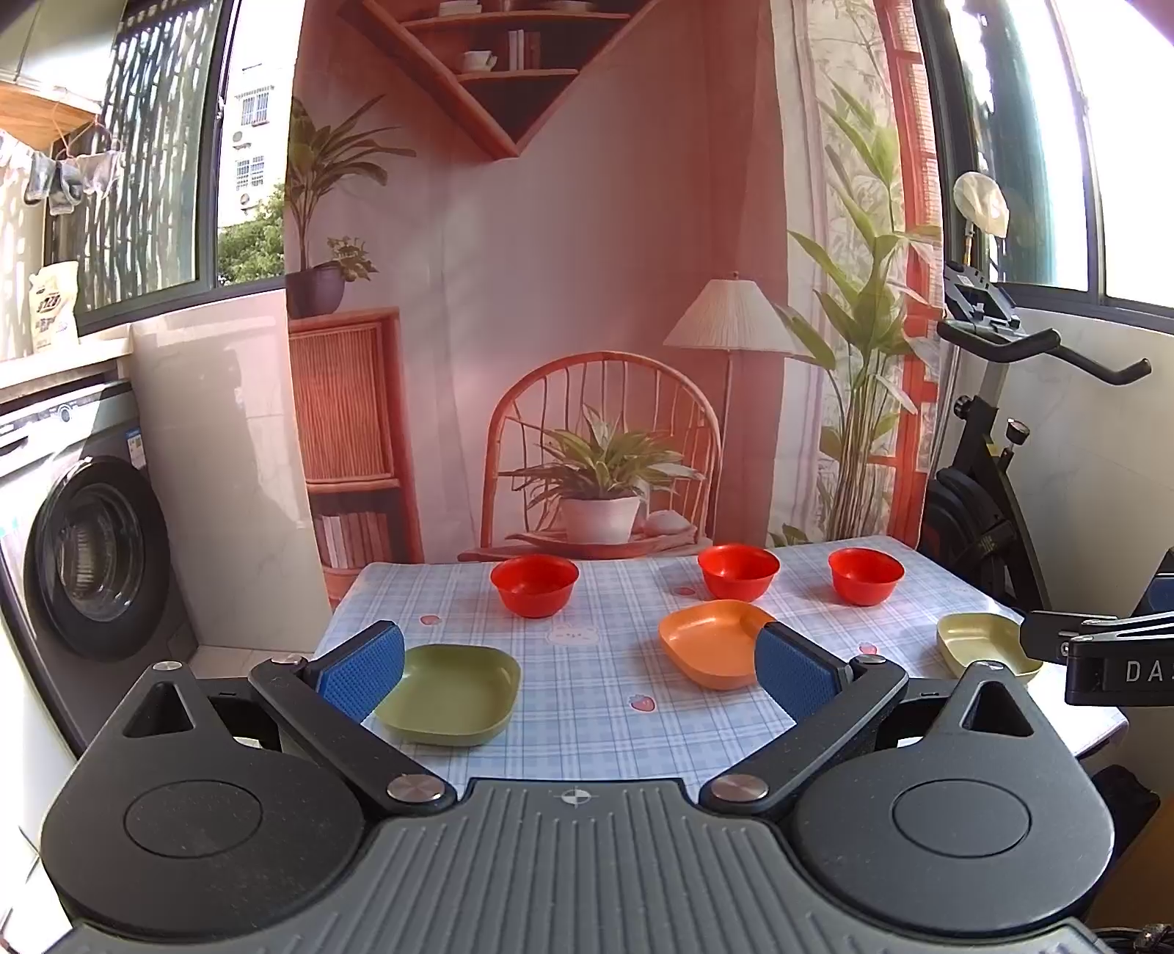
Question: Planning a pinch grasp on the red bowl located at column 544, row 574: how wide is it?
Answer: 99 millimetres

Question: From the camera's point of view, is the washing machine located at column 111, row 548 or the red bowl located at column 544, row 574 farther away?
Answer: the washing machine

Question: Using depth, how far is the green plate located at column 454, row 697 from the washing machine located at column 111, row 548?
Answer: 1145 millimetres

